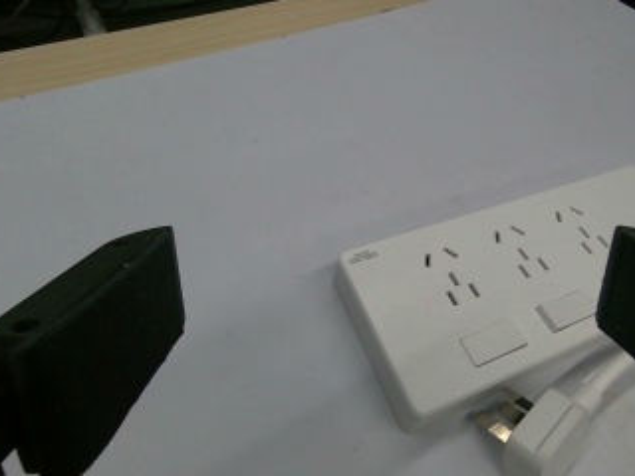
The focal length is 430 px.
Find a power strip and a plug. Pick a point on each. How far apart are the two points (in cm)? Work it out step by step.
Power strip: pixel (471, 292), depth ≈ 21.2 cm
Plug: pixel (540, 429), depth ≈ 16.7 cm
Difference across the image ≈ 5.0 cm
Depth difference = 21.2 - 16.7 = 4.5 cm
Total distance = √(difference across the image² + depth difference²) = √(5.0² + 4.5²) = 6.7 cm
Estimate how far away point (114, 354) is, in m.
0.070
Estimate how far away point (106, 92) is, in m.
0.306
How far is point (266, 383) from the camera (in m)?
0.199
